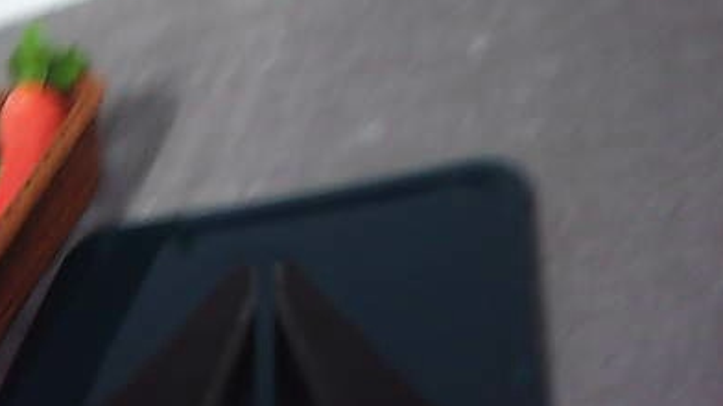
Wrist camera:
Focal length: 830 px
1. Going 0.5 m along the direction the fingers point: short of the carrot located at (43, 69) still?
No
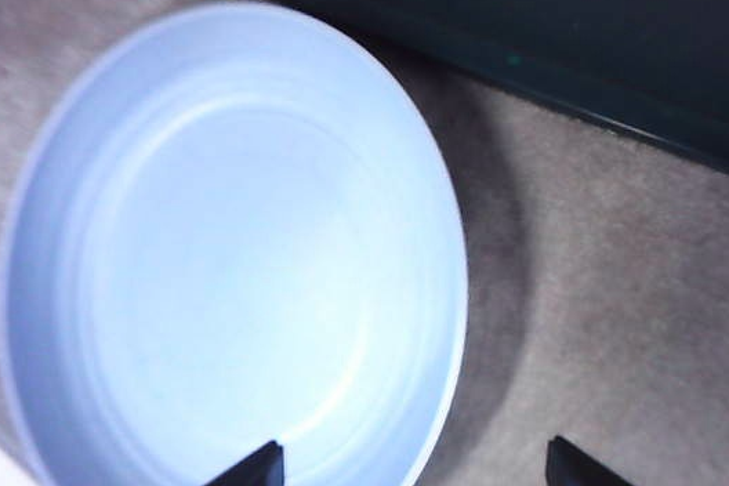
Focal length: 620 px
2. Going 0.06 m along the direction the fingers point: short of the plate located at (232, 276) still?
Yes
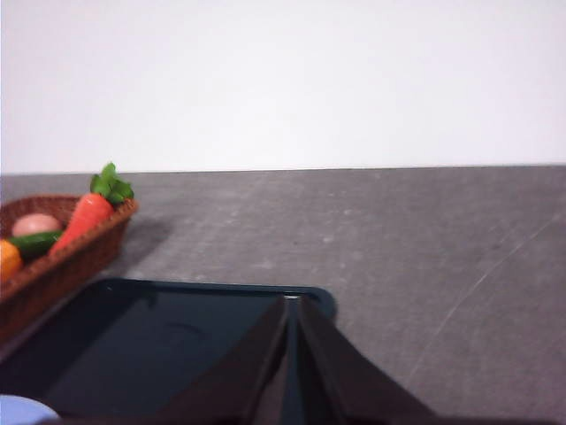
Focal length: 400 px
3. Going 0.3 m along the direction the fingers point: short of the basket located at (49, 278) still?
No
